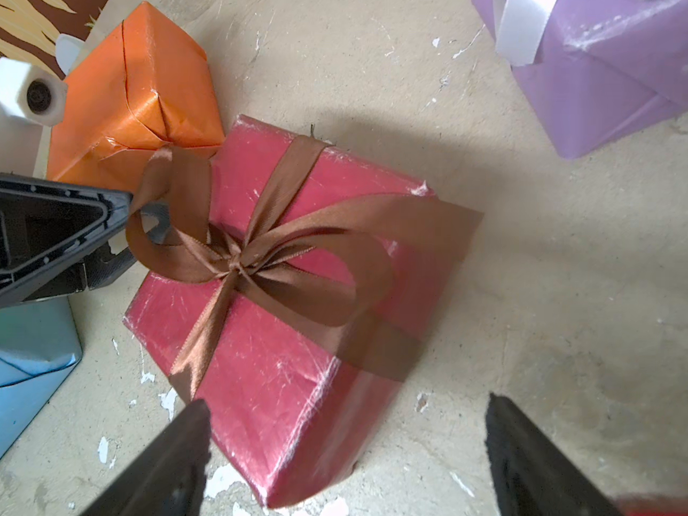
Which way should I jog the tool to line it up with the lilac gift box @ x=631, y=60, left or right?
right
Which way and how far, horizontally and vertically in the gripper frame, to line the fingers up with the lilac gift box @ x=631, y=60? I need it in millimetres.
Move 109 mm right and 75 mm up.
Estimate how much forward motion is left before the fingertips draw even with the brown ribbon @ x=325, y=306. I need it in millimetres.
Still 48 mm.
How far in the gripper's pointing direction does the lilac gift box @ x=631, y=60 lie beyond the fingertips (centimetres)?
Around 8.7 cm forward.
